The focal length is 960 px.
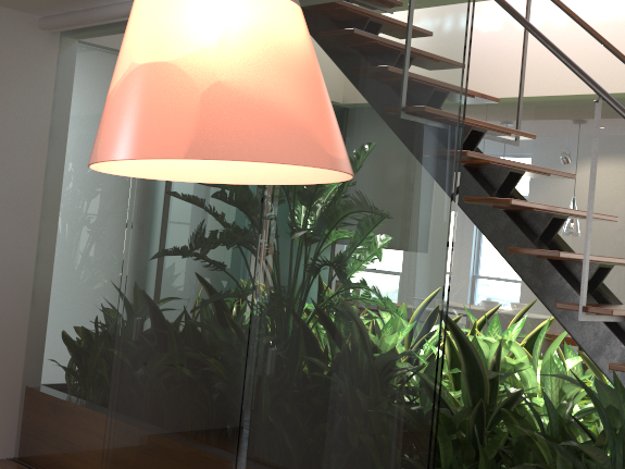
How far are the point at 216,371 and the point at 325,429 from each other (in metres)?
0.64

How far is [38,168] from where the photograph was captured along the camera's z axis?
201 inches

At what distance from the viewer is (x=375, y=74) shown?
348cm

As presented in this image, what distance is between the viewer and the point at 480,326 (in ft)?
18.4

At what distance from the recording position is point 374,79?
11.4 feet

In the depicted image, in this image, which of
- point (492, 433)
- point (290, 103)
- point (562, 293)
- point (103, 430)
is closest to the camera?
point (290, 103)

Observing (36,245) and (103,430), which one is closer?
(103,430)

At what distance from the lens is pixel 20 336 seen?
5093mm

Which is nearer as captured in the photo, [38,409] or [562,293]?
[562,293]

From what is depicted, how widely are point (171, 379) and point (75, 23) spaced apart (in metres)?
1.90

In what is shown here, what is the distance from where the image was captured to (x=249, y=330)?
152 inches

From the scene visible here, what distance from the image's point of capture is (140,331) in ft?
14.3

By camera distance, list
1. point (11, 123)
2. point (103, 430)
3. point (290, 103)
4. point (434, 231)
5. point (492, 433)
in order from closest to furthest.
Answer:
point (290, 103) < point (434, 231) < point (492, 433) < point (103, 430) < point (11, 123)

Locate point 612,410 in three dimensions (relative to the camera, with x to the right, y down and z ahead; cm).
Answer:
(108, 63, 356)

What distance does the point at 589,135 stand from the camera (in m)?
5.61

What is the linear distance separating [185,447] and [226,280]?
0.74 meters

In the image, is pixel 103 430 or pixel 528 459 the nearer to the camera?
pixel 528 459

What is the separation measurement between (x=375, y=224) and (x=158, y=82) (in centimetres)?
233

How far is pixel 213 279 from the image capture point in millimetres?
4030

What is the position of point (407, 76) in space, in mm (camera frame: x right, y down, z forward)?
(332, -554, 3382)

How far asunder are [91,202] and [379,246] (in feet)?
6.30

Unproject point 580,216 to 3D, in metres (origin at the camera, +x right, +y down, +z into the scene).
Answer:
(1.01, -0.07, 3.70)

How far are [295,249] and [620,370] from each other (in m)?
1.26
